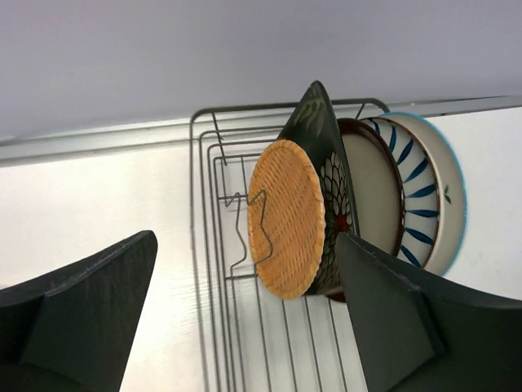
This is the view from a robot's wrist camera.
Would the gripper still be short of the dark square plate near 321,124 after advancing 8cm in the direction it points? Yes.
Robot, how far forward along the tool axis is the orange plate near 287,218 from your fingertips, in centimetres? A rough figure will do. Estimated 13cm.
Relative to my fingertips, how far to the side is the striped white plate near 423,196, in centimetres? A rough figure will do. Around 16cm to the right.
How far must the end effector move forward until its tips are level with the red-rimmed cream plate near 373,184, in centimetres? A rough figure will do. Estimated 12cm.
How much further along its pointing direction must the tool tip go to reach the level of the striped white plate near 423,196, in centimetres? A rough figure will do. Something like 11cm.
